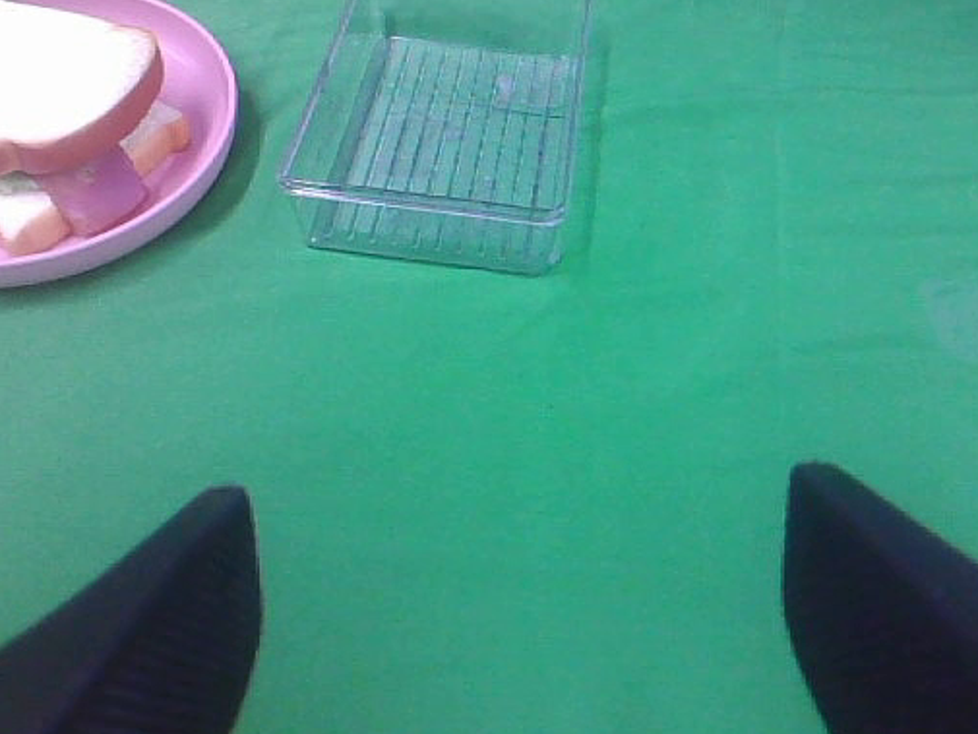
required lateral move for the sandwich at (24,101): left
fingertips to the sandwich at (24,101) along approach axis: 13.8 inches
